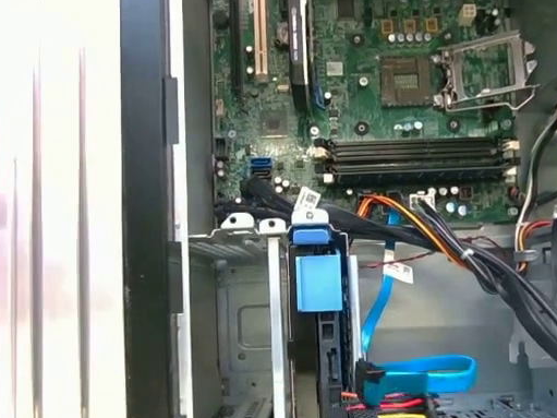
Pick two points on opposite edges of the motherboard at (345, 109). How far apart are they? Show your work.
True size ≈ 24.5 cm
Edge pixels: (214, 109), (515, 109)
Size in the image = 515 - 214 = 301 px
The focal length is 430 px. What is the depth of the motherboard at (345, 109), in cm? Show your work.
Distance from the camera = focal length · true size / size in the image = 430 · 24.5 / 301 = 35.0 cm
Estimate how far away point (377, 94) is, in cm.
35.5
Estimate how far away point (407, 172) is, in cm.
32.1
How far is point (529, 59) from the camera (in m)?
0.332
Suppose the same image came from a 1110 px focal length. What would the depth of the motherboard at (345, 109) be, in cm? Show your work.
Distance from the camera = focal length · true size / size in the image = 1110 · 24.5 / 301 = 90.3 cm
